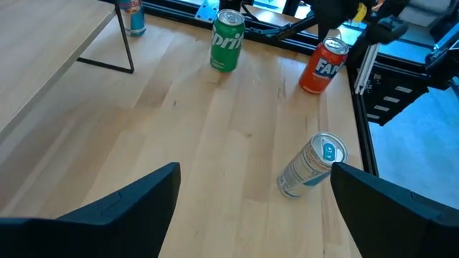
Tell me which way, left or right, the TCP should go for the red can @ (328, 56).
right
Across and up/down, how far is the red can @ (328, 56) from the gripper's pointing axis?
right 18.4cm, up 3.8cm
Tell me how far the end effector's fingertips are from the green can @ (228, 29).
40.5cm
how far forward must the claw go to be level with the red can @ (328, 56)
39.2cm
